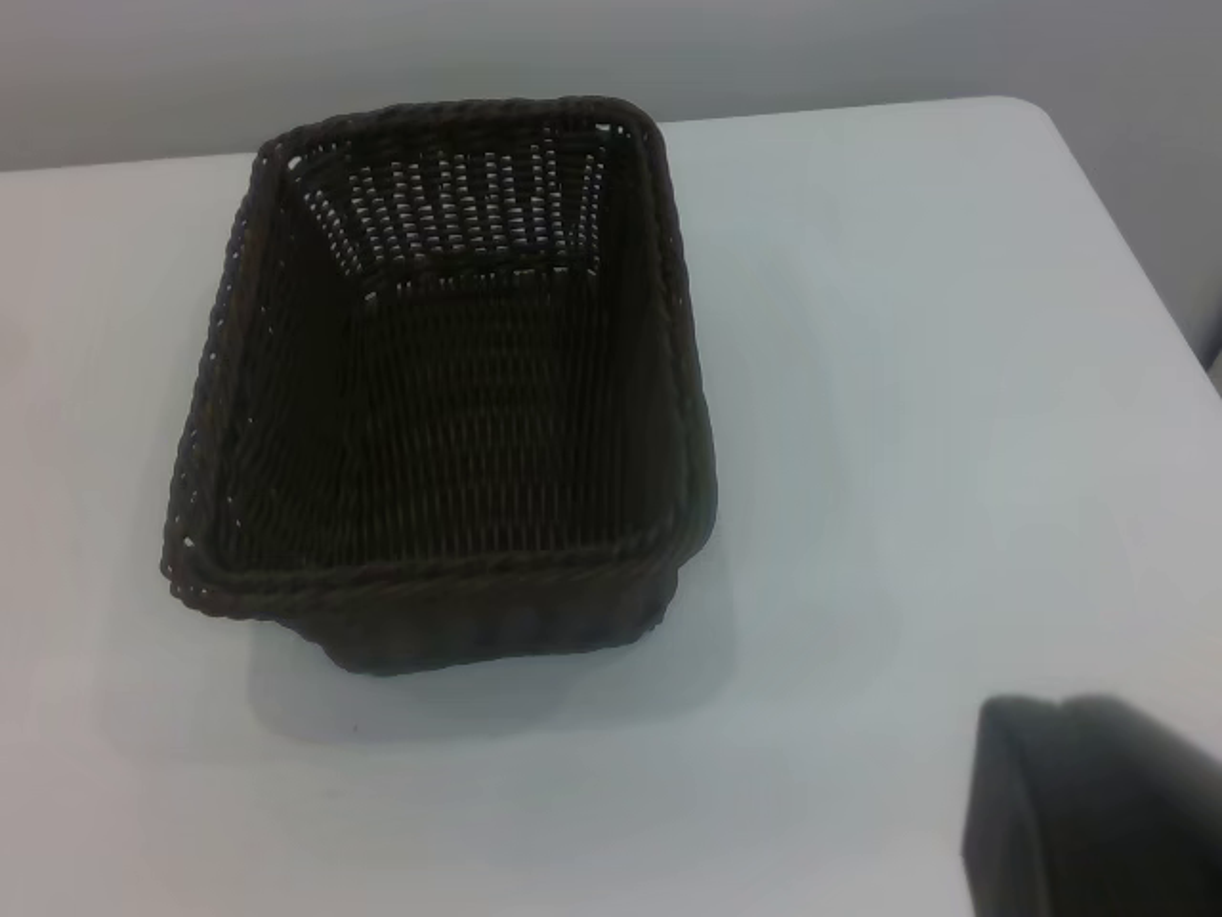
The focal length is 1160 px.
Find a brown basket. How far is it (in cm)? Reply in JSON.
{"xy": [447, 444], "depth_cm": 54.5}
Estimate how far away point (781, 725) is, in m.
0.464
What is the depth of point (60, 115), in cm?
77.1
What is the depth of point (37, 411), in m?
0.596
